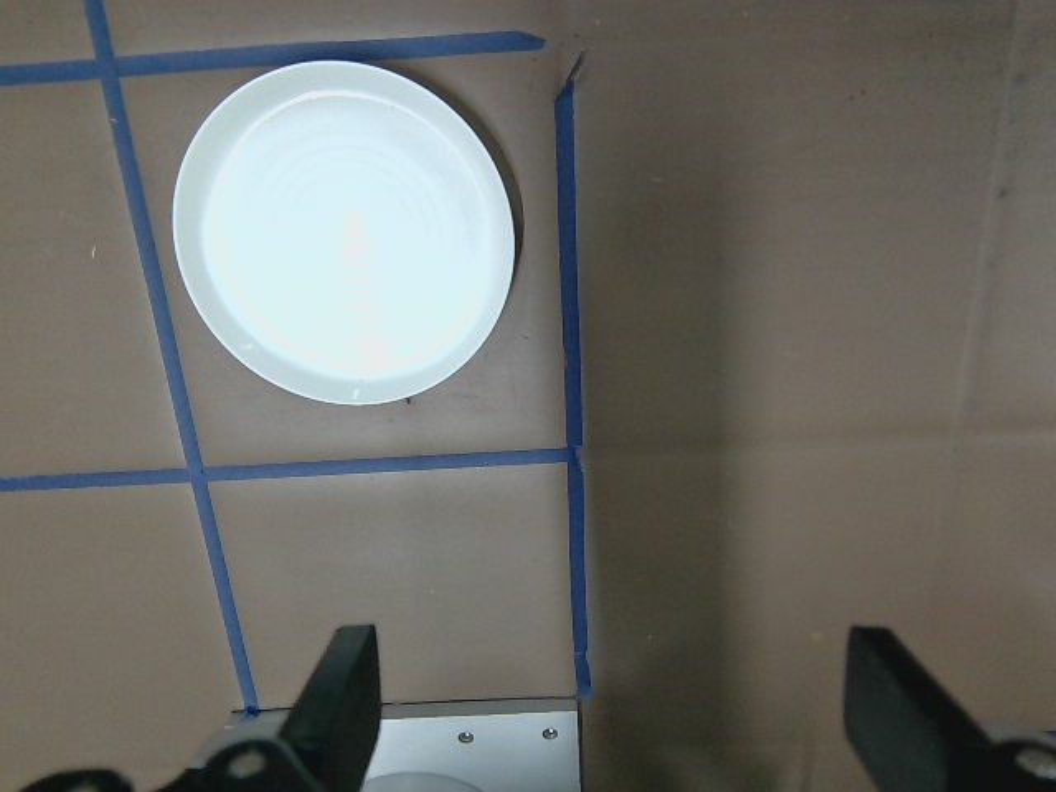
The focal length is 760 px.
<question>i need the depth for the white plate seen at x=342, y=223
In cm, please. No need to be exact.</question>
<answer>From where the picture was taken, the white plate seen at x=342, y=223 is about 42 cm away.</answer>
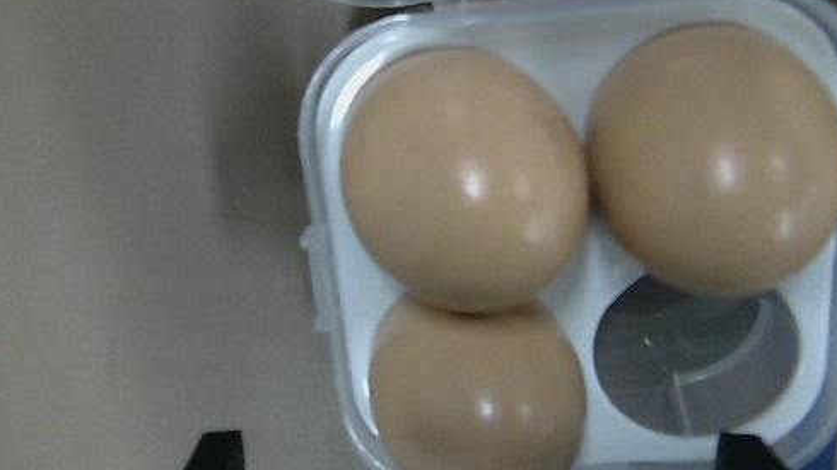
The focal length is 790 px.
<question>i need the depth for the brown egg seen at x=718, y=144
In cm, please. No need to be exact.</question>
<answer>From where the picture was taken, the brown egg seen at x=718, y=144 is about 12 cm away.</answer>
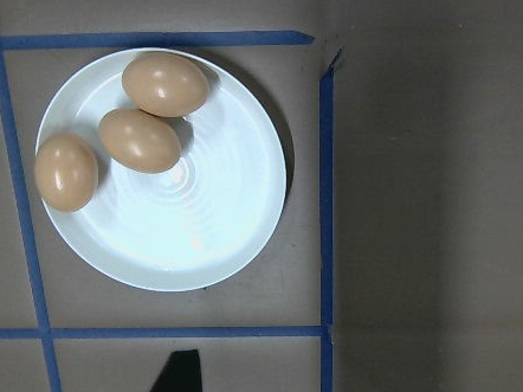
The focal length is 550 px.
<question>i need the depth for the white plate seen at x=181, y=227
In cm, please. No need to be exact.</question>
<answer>From where the picture was taken, the white plate seen at x=181, y=227 is about 43 cm away.</answer>
